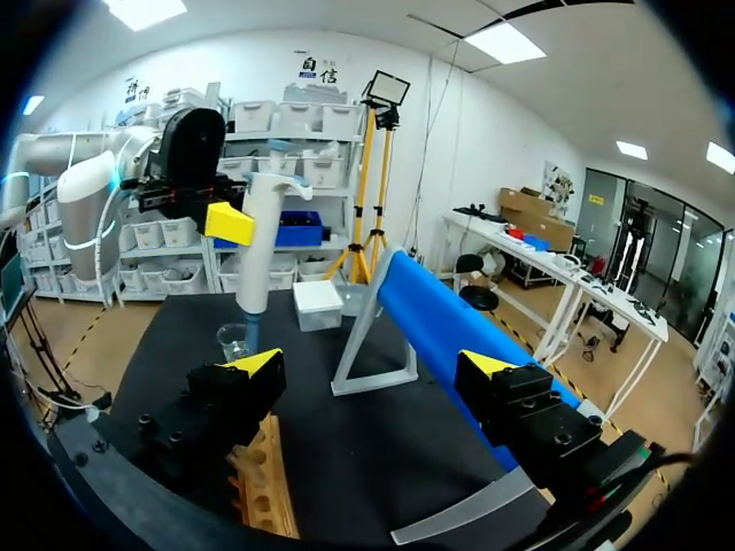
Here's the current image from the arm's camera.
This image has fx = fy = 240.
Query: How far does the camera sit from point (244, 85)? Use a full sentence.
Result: The distance from the camera to point (244, 85) is 1.50 m.
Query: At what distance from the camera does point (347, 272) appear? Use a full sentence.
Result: The image puts point (347, 272) at a depth of 2.26 m.
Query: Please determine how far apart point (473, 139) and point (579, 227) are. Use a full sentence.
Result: Taking depth into account, point (473, 139) and point (579, 227) are 3.73 m apart.
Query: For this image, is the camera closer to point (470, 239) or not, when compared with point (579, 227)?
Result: yes
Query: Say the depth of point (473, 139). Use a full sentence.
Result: From the viewpoint of this photo, point (473, 139) is 2.48 m away.
